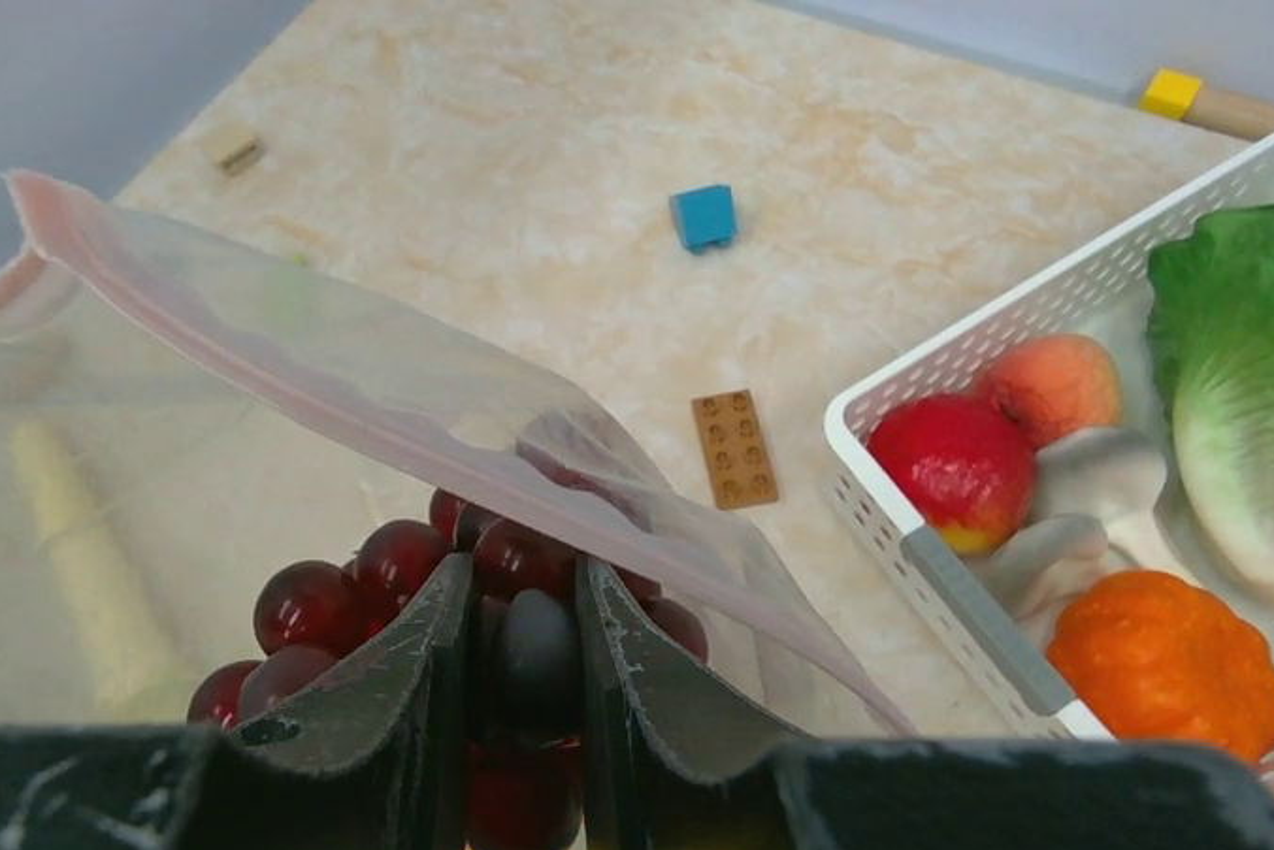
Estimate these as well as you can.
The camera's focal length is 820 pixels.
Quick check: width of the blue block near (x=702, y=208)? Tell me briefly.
Around 1.4 inches across.

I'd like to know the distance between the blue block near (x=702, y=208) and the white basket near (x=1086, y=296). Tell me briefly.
Straight line: 8.1 inches.

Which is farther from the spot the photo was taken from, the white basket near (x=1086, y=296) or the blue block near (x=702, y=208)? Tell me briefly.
It's the blue block.

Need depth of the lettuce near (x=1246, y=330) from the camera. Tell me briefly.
Roughly 13.4 inches from the viewpoint.

